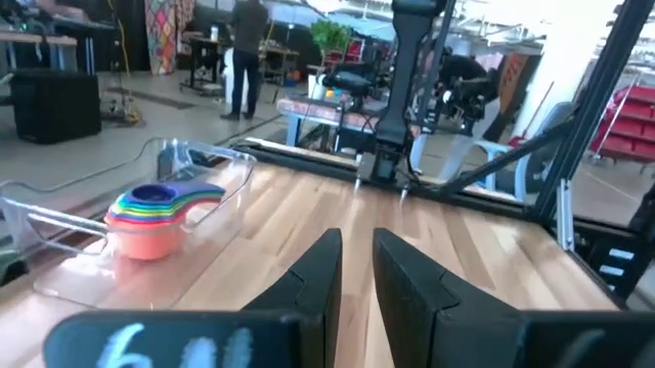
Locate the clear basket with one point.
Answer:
(230, 174)

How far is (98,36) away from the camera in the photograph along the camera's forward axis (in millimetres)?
3809

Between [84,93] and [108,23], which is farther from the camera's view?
[108,23]

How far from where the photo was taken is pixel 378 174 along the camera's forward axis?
782mm

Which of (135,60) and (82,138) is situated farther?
(135,60)

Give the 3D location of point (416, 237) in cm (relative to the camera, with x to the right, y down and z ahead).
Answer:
(15.1, 8.9, 58.1)

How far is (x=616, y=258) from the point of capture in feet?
2.392

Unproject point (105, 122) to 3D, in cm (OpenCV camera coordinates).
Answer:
(-245.6, -71.4, 360.1)

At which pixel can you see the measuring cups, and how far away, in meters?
[155, 217], 0.374 meters

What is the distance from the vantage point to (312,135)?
6.586 feet

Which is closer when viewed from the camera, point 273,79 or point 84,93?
point 84,93

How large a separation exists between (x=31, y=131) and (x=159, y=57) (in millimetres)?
2386

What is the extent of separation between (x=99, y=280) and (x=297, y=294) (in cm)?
39.1

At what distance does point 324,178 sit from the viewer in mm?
780

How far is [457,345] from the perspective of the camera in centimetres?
5.2

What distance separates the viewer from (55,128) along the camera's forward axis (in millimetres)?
2840

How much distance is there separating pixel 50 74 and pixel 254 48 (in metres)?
2.044

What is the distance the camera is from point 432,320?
61mm

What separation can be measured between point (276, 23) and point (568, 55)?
11.512 ft
